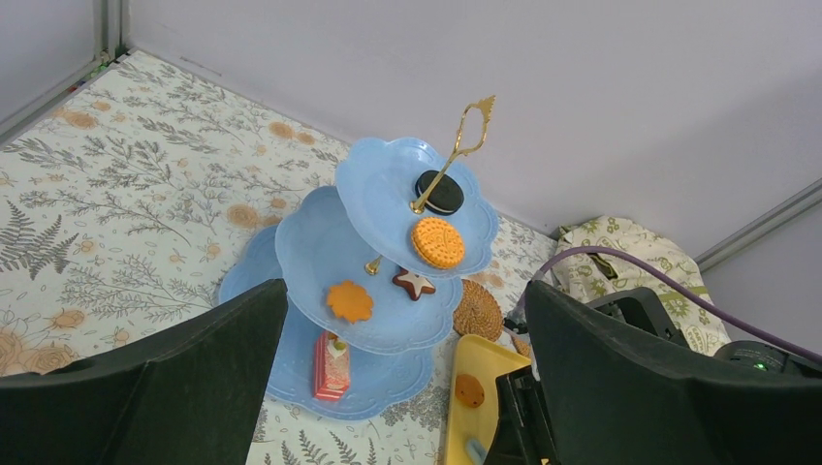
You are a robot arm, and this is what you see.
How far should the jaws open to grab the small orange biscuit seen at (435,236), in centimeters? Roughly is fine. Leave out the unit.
5
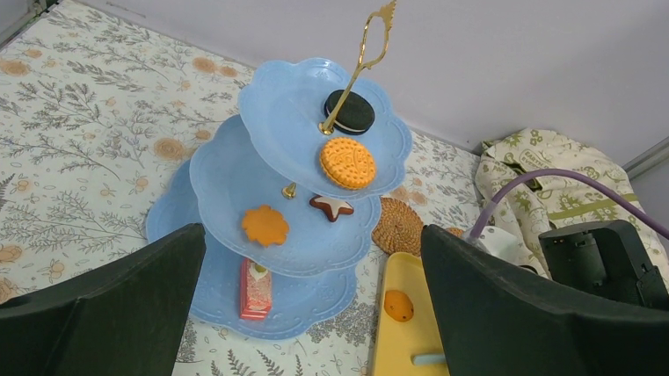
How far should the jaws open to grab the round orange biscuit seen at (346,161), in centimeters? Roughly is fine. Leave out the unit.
5
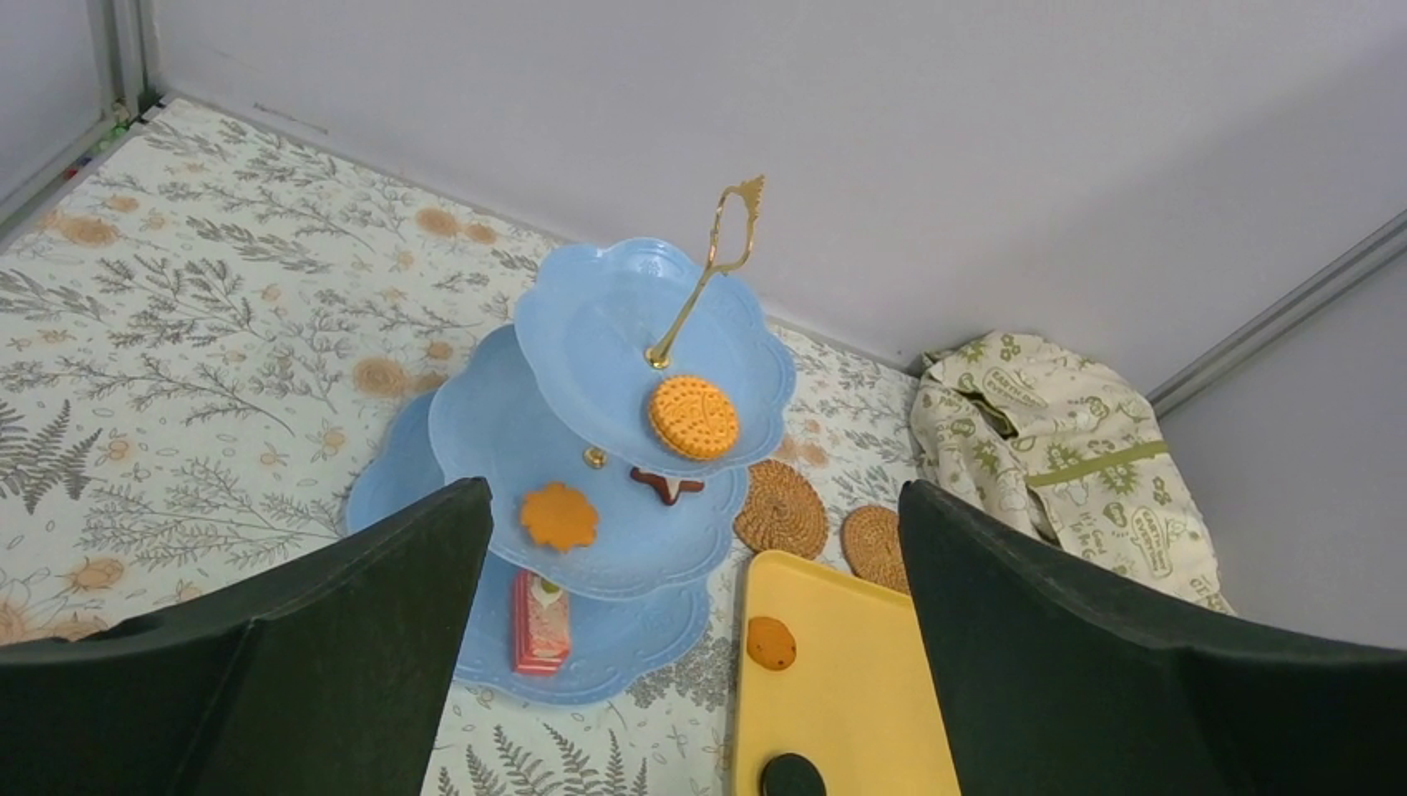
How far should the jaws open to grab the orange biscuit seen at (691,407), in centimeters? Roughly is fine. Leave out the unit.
5
